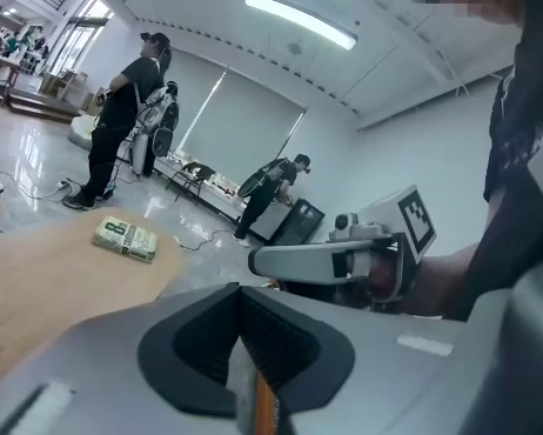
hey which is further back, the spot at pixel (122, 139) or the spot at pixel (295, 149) the spot at pixel (295, 149)
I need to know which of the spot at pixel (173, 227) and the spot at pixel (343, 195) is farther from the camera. the spot at pixel (343, 195)
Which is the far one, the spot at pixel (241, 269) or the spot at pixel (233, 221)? the spot at pixel (233, 221)
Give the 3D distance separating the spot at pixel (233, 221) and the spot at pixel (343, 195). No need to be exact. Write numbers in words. one hundred ninety-seven centimetres
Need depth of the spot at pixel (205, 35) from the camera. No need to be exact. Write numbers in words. two hundred thirty-two centimetres
